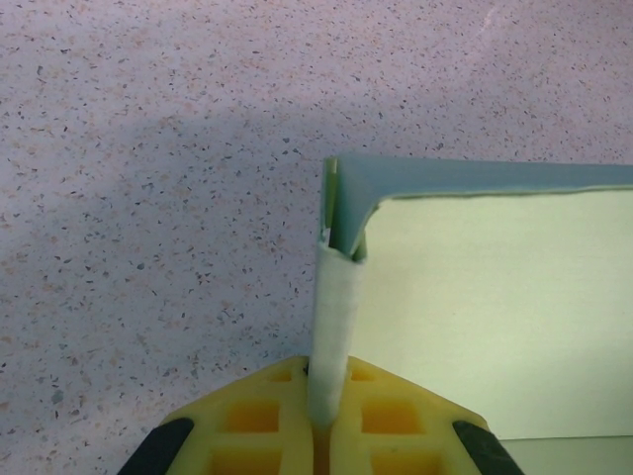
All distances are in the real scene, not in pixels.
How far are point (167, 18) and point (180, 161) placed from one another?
0.107 meters

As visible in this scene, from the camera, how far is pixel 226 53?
24.7 centimetres

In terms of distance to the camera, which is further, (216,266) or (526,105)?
(526,105)

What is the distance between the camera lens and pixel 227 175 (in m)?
0.215

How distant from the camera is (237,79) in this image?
0.792 feet

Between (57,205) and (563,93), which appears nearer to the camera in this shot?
(57,205)

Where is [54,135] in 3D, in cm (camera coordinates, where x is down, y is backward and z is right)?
(-5.3, -19.8, -13.6)

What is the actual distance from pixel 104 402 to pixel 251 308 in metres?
0.074

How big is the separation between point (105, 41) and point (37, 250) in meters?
0.133

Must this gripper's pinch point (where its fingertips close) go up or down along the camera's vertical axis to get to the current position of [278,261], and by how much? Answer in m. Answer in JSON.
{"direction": "up", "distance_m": 0.021}

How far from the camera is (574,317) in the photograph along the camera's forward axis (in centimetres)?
11.4

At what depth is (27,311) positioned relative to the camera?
16.6cm

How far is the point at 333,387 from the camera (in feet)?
0.235

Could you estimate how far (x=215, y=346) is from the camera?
0.181 m

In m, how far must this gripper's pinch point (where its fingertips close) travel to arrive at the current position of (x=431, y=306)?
0.038

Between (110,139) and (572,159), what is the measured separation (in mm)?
325

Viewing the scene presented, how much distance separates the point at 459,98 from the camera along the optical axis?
0.289 m

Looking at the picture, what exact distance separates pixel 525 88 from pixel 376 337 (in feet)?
0.979

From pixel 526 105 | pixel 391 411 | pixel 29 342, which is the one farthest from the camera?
pixel 526 105

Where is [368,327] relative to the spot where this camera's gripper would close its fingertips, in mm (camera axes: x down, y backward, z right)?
(-8, -17, 14)

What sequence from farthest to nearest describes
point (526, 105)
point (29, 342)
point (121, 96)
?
point (526, 105), point (121, 96), point (29, 342)

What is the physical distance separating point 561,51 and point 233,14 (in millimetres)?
295

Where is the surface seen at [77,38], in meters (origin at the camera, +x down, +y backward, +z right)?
(-0.116, -0.222, -0.139)

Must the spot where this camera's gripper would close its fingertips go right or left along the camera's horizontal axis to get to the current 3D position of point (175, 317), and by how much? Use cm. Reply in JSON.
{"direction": "left", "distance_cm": 6.8}

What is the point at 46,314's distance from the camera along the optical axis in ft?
0.550

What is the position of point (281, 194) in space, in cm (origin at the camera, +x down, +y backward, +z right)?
(-2.4, -22.0, -2.0)
